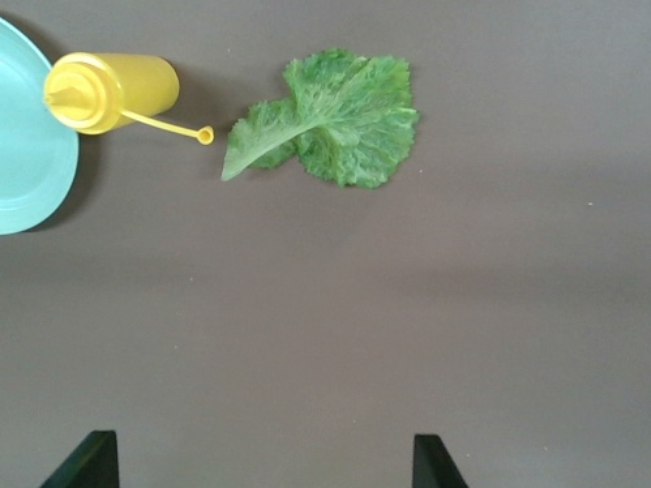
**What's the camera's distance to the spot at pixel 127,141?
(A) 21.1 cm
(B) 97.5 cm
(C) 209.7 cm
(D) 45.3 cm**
(D)

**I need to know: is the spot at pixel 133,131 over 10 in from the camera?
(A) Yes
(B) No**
(A)

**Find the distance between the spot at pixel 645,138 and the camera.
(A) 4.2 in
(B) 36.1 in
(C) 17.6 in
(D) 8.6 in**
(C)

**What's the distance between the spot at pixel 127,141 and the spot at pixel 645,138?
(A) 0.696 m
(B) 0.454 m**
(B)

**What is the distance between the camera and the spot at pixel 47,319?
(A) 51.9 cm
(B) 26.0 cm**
(A)

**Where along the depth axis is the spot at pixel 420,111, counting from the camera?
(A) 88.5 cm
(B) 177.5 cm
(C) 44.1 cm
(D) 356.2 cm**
(C)

